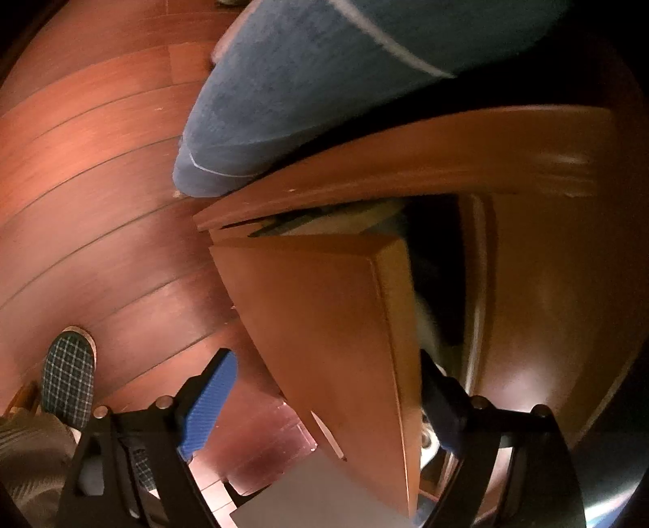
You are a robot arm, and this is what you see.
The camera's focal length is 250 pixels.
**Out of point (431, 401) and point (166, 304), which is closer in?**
point (431, 401)

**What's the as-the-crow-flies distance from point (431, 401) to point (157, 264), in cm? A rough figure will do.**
36

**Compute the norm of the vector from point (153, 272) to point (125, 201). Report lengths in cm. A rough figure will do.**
11

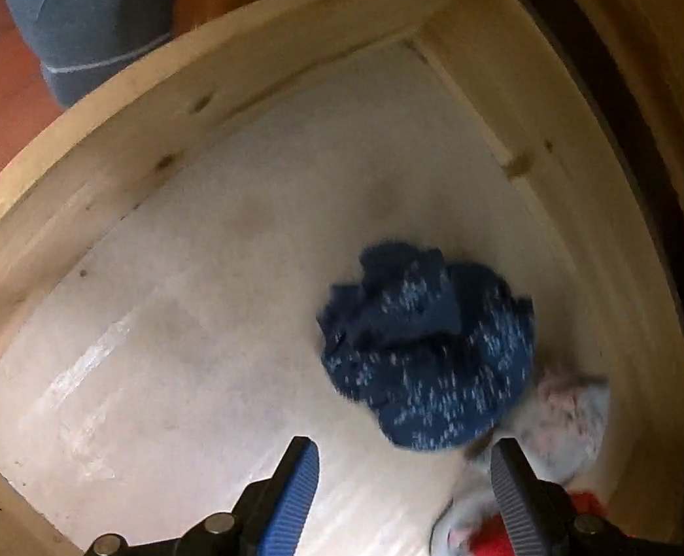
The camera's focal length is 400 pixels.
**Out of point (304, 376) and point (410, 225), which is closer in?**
point (304, 376)

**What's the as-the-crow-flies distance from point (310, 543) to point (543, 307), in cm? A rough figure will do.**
19

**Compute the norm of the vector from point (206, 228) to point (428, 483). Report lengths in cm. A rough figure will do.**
16

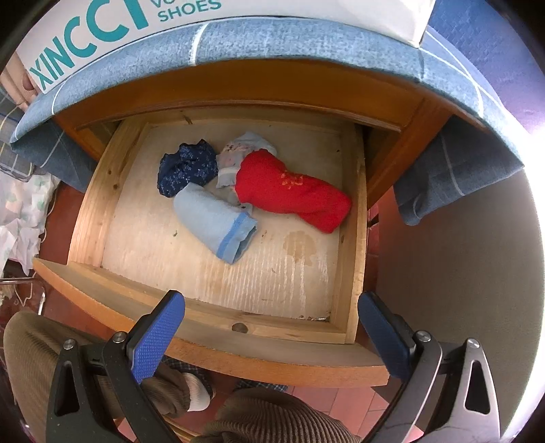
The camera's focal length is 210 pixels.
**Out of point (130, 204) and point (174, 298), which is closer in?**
point (174, 298)

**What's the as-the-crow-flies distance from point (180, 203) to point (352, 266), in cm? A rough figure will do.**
22

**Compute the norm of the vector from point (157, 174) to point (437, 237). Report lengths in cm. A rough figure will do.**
49

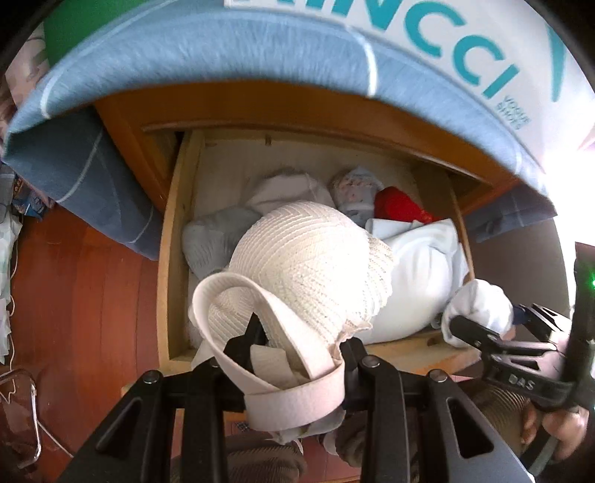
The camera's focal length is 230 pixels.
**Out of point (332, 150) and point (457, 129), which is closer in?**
point (457, 129)

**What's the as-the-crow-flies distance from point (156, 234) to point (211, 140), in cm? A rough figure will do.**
16

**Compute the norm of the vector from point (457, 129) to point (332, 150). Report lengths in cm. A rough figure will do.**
28

